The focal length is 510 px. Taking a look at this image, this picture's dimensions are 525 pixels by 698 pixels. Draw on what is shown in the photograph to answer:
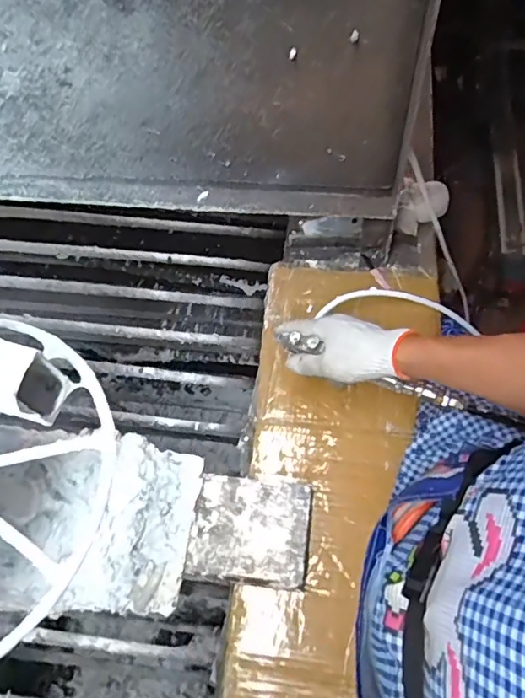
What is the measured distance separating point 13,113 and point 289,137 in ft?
1.077

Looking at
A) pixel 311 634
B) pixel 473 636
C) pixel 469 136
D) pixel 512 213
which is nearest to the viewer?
pixel 473 636

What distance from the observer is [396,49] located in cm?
43.5

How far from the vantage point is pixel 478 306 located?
4.777 feet

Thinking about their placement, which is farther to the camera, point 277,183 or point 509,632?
point 277,183

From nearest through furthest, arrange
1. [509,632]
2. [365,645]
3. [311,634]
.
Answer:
[509,632]
[365,645]
[311,634]

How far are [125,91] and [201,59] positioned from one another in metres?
0.104

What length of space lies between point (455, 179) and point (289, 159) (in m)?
1.207

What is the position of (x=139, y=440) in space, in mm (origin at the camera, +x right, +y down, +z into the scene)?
(-146, 106, 657)

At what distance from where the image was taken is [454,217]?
1.588 meters

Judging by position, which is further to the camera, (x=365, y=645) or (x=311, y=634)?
(x=311, y=634)

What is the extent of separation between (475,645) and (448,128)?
1.553 meters

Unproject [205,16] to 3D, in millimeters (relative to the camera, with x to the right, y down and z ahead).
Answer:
(-51, -299, 428)

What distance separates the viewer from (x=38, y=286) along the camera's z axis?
0.855 meters

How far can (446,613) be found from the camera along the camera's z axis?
1.133ft

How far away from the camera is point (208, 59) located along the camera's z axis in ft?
1.549

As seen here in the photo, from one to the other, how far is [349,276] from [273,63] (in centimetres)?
36.2

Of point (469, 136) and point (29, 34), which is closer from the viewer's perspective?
point (29, 34)

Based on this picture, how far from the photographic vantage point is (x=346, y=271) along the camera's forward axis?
767 millimetres

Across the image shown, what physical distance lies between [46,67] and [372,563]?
0.577 meters

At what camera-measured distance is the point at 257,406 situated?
71.4cm

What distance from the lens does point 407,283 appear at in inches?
29.40

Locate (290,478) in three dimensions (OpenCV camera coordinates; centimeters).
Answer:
(3.8, 15.8, 67.3)
